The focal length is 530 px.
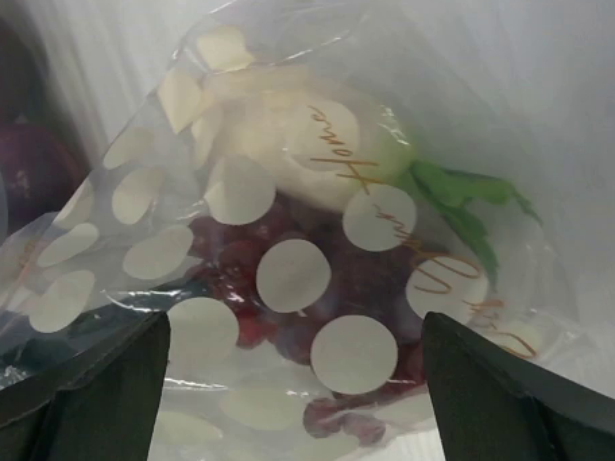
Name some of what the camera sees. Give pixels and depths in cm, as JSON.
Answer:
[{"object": "fake food", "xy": [362, 285], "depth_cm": 18.9}]

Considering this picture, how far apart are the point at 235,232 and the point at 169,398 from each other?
0.069 m

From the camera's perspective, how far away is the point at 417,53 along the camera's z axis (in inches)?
9.73

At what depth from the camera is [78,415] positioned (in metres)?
0.088

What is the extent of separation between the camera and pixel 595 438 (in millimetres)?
64

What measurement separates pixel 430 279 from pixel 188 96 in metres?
0.136

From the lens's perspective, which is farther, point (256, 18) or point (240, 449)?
point (256, 18)

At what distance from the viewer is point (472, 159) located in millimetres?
239

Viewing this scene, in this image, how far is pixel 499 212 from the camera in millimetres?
231

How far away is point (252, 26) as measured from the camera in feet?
0.947

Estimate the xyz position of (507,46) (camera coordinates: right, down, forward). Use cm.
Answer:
(8.5, -7.8, 22.8)

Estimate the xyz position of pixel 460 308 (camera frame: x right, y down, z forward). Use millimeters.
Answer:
(54, 27, 184)

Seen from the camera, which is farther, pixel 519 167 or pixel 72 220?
pixel 72 220

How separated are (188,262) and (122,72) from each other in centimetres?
19.9

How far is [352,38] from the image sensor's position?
0.263m

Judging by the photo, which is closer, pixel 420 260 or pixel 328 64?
pixel 420 260

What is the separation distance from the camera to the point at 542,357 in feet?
0.726

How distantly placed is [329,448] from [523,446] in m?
0.137
